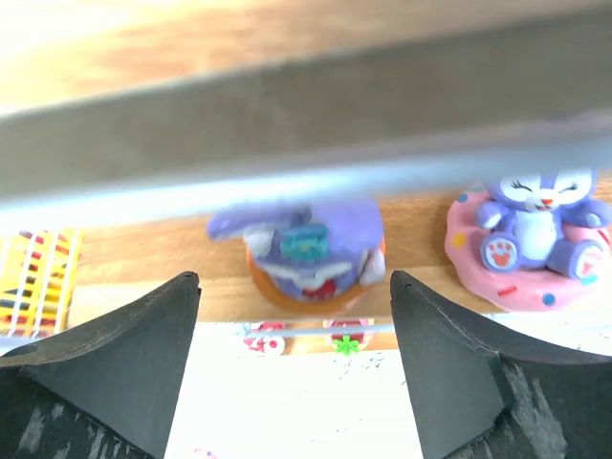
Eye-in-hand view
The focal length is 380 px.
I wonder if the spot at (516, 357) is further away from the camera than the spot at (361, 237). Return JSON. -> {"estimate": false}
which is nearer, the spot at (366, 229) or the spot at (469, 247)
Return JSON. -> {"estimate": "spot at (366, 229)"}
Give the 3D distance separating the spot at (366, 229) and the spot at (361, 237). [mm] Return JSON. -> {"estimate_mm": 3}
